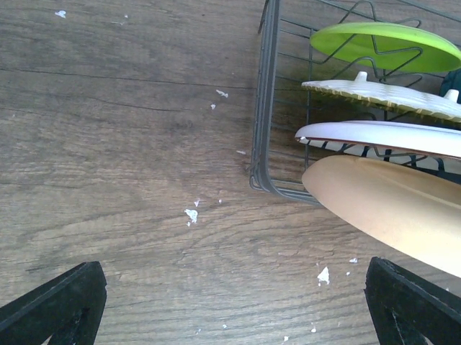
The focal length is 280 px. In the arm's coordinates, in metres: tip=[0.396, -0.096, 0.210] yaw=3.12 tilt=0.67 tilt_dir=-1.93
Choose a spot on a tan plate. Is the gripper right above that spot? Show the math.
Tan plate: pixel (389, 208)
Going straight down, the gripper lands at: (185, 246)
Error right in the picture ≈ 0.109 m
Error up in the picture ≈ 0.027 m
Picture right, in the arm's axes = (cos(yaw), sin(yaw)) = (cos(3.12), sin(3.12)) = (-1.000, 0.022)
Picture up, in the arm's axes = (-sin(yaw), cos(yaw)) = (-0.022, -1.000)
Move = error right · picture right + error up · picture up = 0.109 · (-1.000, 0.022) + 0.027 · (-0.022, -1.000) = (-0.110, -0.025) m
Goal = tip + move = (0.396, -0.096) + (-0.110, -0.025) = (0.286, -0.121) m
Distance to move = √((-0.110)² + (-0.025)²) = 0.113 m
Lined up (within 0.02 m)? 0.113 ≥ 0.02, so no
